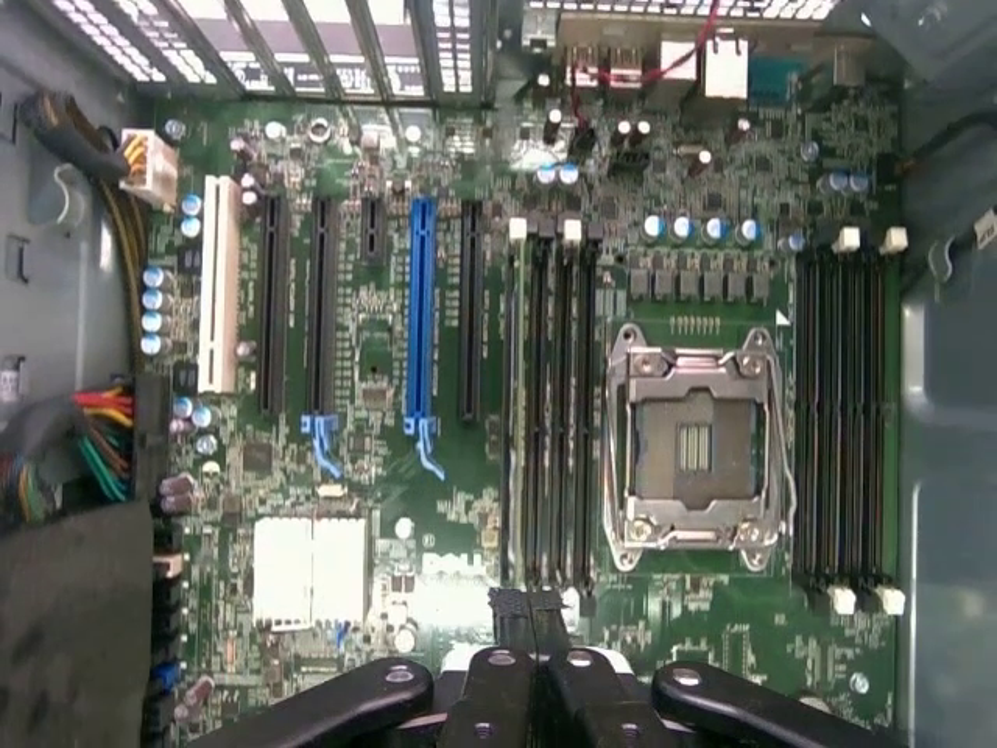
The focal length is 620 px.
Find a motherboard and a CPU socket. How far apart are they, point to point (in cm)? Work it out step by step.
Motherboard: pixel (558, 342), depth ≈ 25.8 cm
CPU socket: pixel (694, 440), depth ≈ 25.8 cm
Gap across the image ≈ 7.0 cm
Depth gap = 25.8 - 25.8 = 0.0 cm
Distance = sqrt(gap across the image^2 + depth gap^2) = sqrt(7.0^2 + 0.0^2) = 7.0 cm
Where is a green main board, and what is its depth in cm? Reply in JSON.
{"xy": [687, 606], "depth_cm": 25.9}
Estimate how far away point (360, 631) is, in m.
0.254
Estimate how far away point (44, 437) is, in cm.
18.9
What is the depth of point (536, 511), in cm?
25.5
